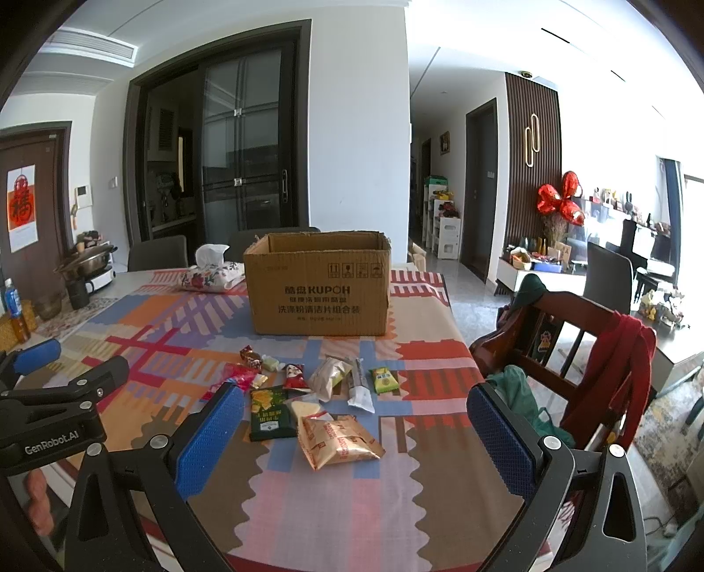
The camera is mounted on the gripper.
the spot at [566, 317]/the spot at [521, 193] farther from lens - the spot at [521, 193]
distant one of the spot at [393, 335], the spot at [150, 176] - the spot at [150, 176]
distance from camera to the spot at [214, 117] - 1.34 m
d(the spot at [393, 335], the spot at [521, 193]) - 2.48 m
camera range to the spot at [149, 265] - 0.96 m
measured depth of the spot at [487, 86] - 1.99 m
